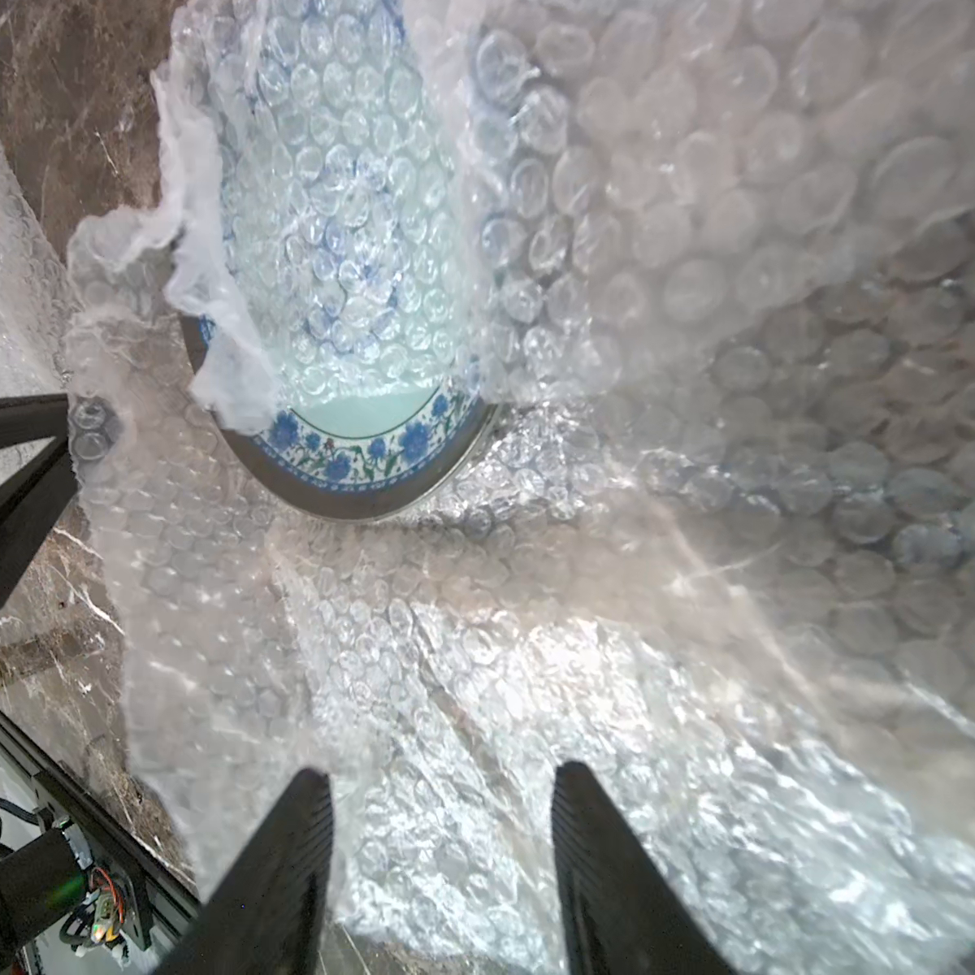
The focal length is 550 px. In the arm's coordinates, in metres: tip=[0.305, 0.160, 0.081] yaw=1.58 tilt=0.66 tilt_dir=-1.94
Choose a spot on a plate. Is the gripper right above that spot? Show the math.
Plate: pixel (382, 437)
Spot straight below the gripper: (590, 633)
Offset right in the image ≈ -0.075 m
Offset up in the image ≈ 0.043 m
Image right, in the arm's axes = (cos(yaw), sin(yaw)) = (cos(1.58), sin(1.58)) = (-0.009, 1.000)
Image up, in the arm's axes = (-sin(yaw), cos(yaw)) = (-1.000, -0.009)
Move = offset right * image right + offset up * image up = -0.075 * (-0.009, 1.000) + 0.043 * (-1.000, -0.009) = (-0.042, -0.075) m
New position = tip + move = (0.305, 0.160) + (-0.042, -0.075) = (0.263, 0.085) m
Length of the move = sqrt((-0.042)^2 + (-0.075)^2) = 0.086 m
Lined up (within 0.02 m)? 0.086 >= 0.02, so no
